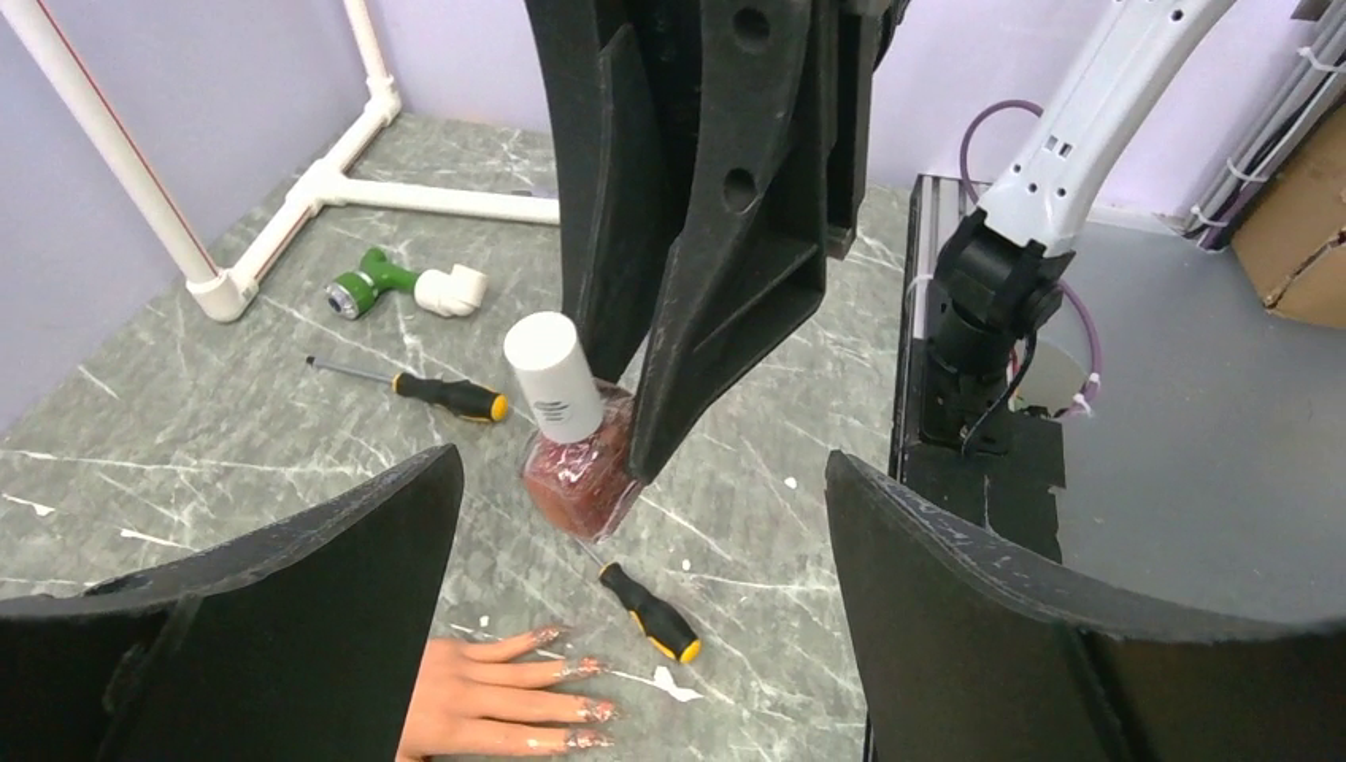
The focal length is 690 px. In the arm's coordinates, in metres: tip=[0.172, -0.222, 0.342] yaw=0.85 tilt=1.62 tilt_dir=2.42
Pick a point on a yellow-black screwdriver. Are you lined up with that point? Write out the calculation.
Yellow-black screwdriver: at (661, 623)
Going straight down, the gripper lands: below the picture
Gap right in the picture ≈ -0.008 m
Gap up in the picture ≈ 0.093 m
Picture right, in the arm's axes = (cos(yaw), sin(yaw)) = (cos(0.85), sin(0.85)) = (0.660, 0.751)
Picture up, in the arm's axes = (-sin(yaw), cos(yaw)) = (-0.751, 0.660)
Move = gap right × picture right + gap up × picture up = -0.008 × (0.660, 0.751) + 0.093 × (-0.751, 0.660) = (-0.075, 0.055) m
New position = tip + move = (0.172, -0.222) + (-0.075, 0.055) = (0.097, -0.167) m
Distance to move = √((-0.075)² + 0.055²) = 0.093 m
Lined up (within 0.02 m)? 0.093 ≥ 0.02, so no
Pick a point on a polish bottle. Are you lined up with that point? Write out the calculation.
Polish bottle: at (581, 488)
Going straight down, the gripper lands: below the picture
Gap right in the picture ≈ -0.016 m
Gap up in the picture ≈ 0.008 m
Picture right, in the arm's axes = (cos(yaw), sin(yaw)) = (cos(0.85), sin(0.85)) = (0.660, 0.751)
Picture up, in the arm's axes = (-sin(yaw), cos(yaw)) = (-0.751, 0.660)
Move = gap right × picture right + gap up × picture up = -0.016 × (0.660, 0.751) + 0.008 × (-0.751, 0.660) = (-0.017, -0.007) m
New position = tip + move = (0.172, -0.222) + (-0.017, -0.007) = (0.155, -0.229) m
Distance to move = √((-0.017)² + (-0.007)²) = 0.018 m
Lined up (within 0.02 m)? 0.018 < 0.02, so yes
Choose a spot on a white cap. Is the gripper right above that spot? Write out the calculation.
White cap: at (545, 353)
Going straight down, the gripper lands: below the picture
Gap right in the picture ≈ -0.020 m
Gap up in the picture ≈ 0.013 m
Picture right, in the arm's axes = (cos(yaw), sin(yaw)) = (cos(0.85), sin(0.85)) = (0.660, 0.751)
Picture up, in the arm's axes = (-sin(yaw), cos(yaw)) = (-0.751, 0.660)
Move = gap right × picture right + gap up × picture up = -0.020 × (0.660, 0.751) + 0.013 × (-0.751, 0.660) = (-0.023, -0.006) m
New position = tip + move = (0.172, -0.222) + (-0.023, -0.006) = (0.149, -0.228) m
Distance to move = √((-0.023)² + (-0.006)²) = 0.024 m
Lined up (within 0.02 m)? 0.024 ≥ 0.02, so no
